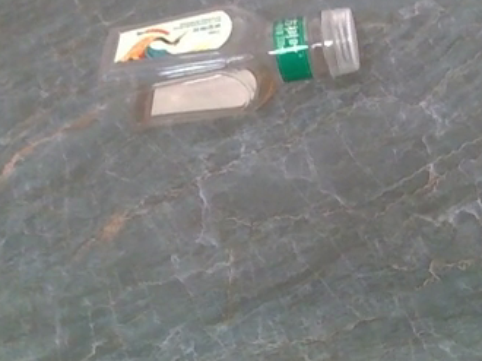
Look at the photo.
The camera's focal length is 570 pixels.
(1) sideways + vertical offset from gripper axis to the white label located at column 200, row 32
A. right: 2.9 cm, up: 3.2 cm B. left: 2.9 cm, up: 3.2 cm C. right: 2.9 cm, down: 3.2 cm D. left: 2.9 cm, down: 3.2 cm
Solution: D. left: 2.9 cm, down: 3.2 cm
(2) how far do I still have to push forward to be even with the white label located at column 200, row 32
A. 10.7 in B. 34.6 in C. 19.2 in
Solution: A. 10.7 in
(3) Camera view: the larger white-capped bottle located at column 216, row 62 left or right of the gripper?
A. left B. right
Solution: A. left
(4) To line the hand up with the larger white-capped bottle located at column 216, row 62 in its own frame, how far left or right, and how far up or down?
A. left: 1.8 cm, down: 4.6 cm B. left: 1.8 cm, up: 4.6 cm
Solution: A. left: 1.8 cm, down: 4.6 cm
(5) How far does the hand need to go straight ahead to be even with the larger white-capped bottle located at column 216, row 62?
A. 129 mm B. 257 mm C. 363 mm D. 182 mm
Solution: B. 257 mm
